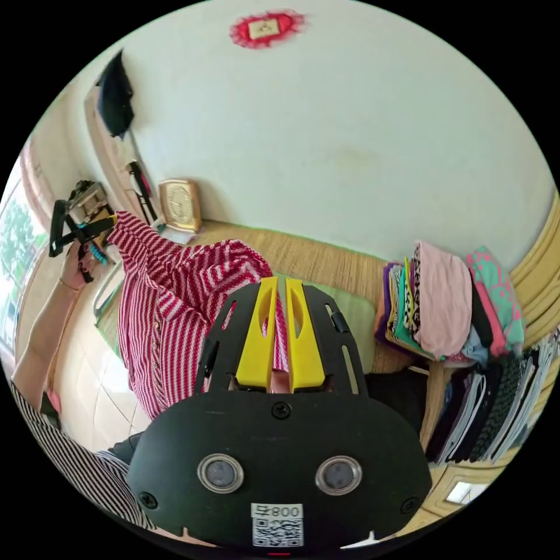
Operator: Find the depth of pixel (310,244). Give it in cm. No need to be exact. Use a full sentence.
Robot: From the lens, pixel (310,244) is about 72 cm away.
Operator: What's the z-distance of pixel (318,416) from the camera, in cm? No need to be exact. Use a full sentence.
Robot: The camera is separated from pixel (318,416) by 4 cm.
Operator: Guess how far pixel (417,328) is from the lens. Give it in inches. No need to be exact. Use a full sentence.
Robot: The camera sees pixel (417,328) at a depth of 12 in.
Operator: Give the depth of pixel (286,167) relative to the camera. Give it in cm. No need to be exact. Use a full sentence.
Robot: The depth of pixel (286,167) is 50 cm.
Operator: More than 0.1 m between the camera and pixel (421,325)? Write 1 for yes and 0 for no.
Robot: 1
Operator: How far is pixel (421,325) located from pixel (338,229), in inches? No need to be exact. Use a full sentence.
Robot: Measured in 3D, the distance from pixel (421,325) to pixel (338,229) is 19 in.
